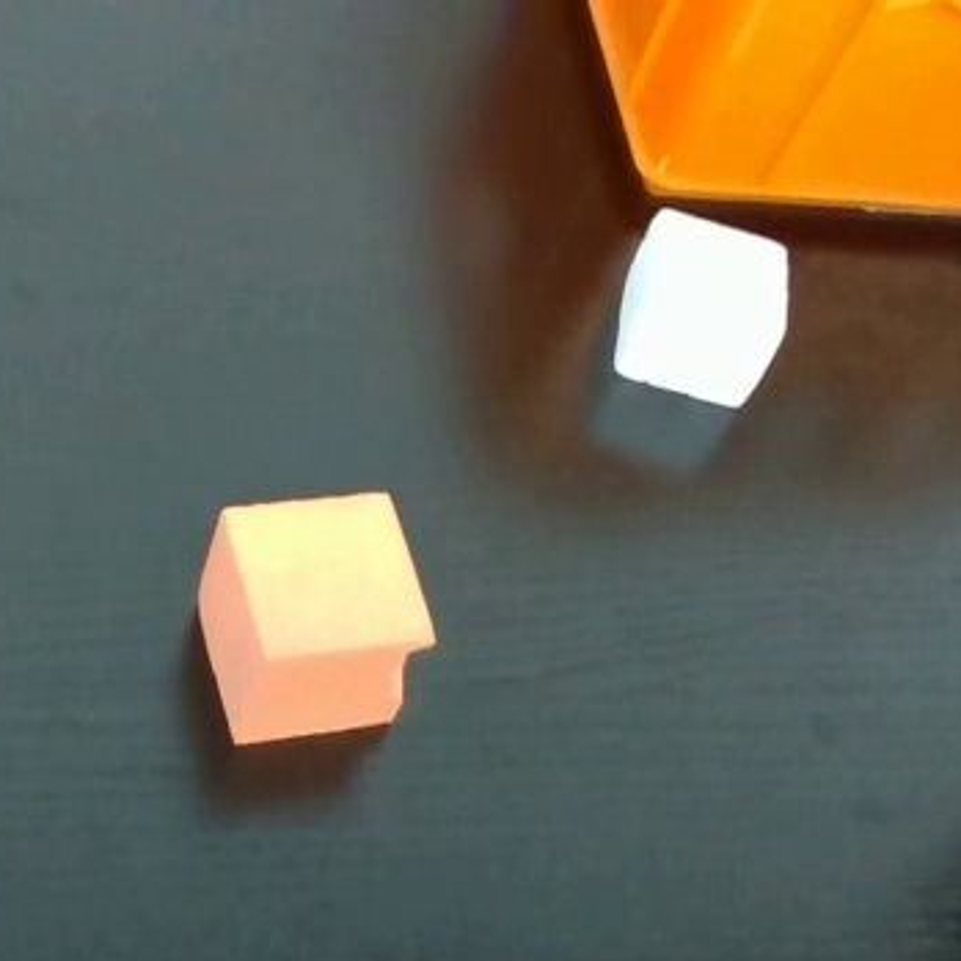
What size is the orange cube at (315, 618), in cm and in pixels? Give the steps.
Real size ≈ 4.9 cm
Opposite edges: (299, 501), (331, 730)
Size in the image = √((331 − 299)² + (730 − 501)²) = 231 px
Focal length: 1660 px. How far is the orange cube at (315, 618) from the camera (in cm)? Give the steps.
Distance = focal length × real size ÷ size in the image = 1660 × 4.9 ÷ 231 = 35.2 cm
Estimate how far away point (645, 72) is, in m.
0.464
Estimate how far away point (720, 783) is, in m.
0.375
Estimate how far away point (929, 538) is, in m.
0.428
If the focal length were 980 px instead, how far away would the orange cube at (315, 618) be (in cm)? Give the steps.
Distance = focal length × real size ÷ size in the image = 980 × 4.9 ÷ 231 = 20.8 cm
